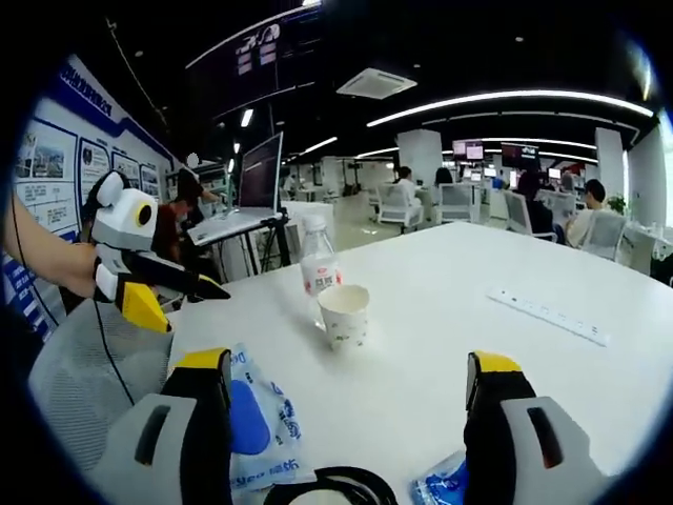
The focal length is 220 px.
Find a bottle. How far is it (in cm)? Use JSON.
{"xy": [321, 273], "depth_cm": 31.4}
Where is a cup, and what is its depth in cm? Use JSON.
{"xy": [344, 302], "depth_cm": 28.4}
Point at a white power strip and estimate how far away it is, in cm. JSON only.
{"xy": [533, 309], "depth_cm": 29.7}
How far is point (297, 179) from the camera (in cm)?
513.8
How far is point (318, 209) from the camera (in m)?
2.03
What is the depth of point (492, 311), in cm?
32.6
